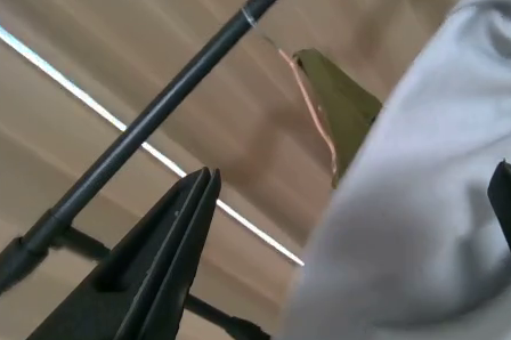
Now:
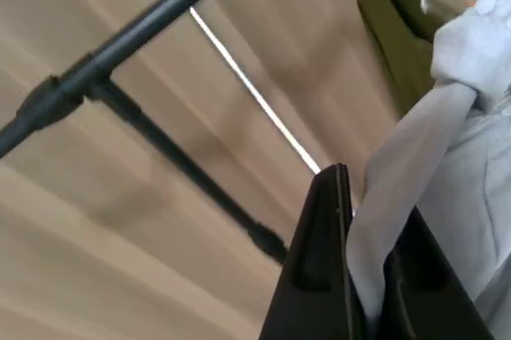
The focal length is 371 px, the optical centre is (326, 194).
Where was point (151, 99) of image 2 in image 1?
[108, 222]
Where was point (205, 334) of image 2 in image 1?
out of view
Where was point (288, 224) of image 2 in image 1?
[264, 304]
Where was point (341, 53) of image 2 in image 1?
[278, 139]
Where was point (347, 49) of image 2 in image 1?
[282, 135]
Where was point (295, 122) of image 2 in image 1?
[250, 209]
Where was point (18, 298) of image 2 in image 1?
out of view
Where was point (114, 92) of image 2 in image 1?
[76, 238]
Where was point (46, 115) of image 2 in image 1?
[14, 275]
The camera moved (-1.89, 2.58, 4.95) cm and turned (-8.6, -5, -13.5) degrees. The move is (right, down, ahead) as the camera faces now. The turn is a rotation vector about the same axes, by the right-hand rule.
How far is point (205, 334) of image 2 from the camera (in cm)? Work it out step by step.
Match in image 1: out of view, so can't triangulate
Depth by eye ≈ 95.9 cm
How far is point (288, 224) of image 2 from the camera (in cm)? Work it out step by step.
Match in image 1: (264, 304)
Lens distortion: small
With the camera's turn undone = (264, 304) rotated by (8.6, 5, 13.5) degrees = (281, 232)
Parallax in y = 232 - 224 = 8 px, too small to triangulate
Depth by eye ≈ 84.5 cm
